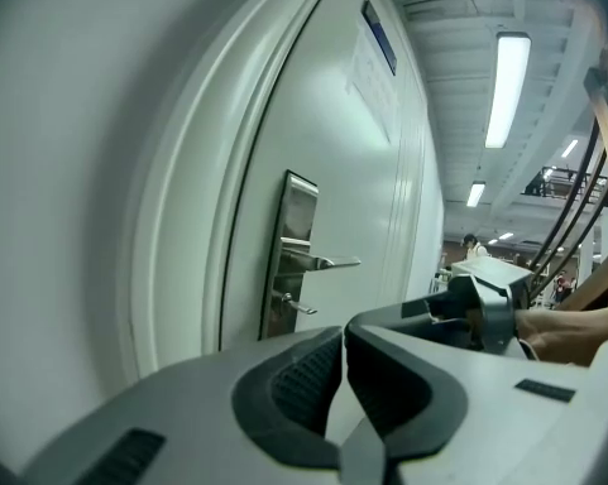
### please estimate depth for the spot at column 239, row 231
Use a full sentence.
The estimated depth of the spot at column 239, row 231 from the camera is 24.2cm.

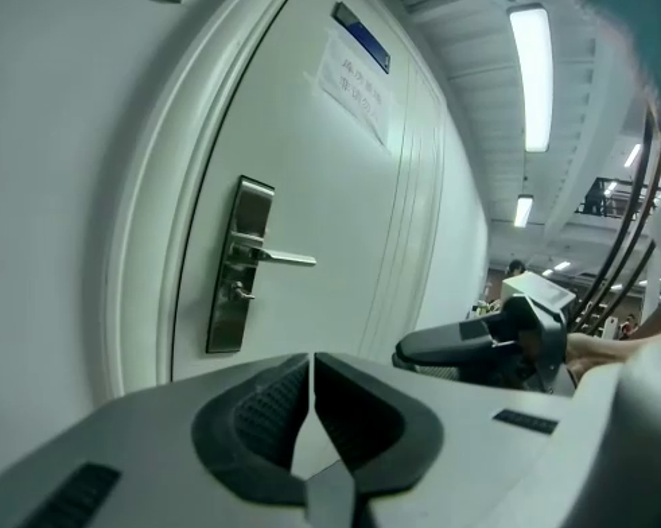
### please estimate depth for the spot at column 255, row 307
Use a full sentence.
The estimated depth of the spot at column 255, row 307 from the camera is 37.8cm.

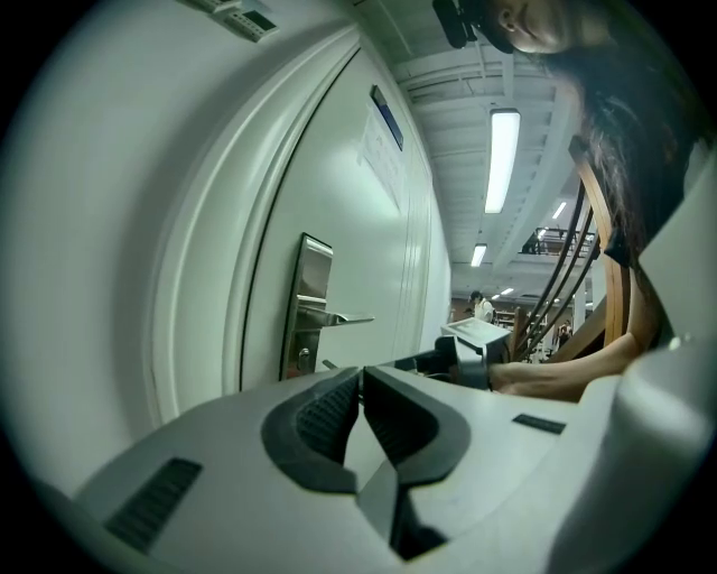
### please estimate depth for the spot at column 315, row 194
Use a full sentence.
The estimated depth of the spot at column 315, row 194 from the camera is 27.1cm.

